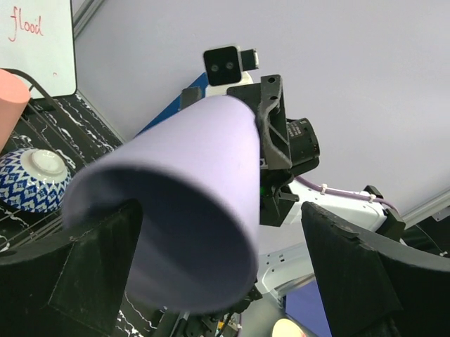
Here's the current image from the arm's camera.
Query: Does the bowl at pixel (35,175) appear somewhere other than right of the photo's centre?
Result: yes
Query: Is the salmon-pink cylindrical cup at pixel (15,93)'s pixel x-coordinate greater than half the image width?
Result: no
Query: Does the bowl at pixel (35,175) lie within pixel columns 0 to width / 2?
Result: yes
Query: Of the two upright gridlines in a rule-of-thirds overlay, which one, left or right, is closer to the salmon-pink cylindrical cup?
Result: left
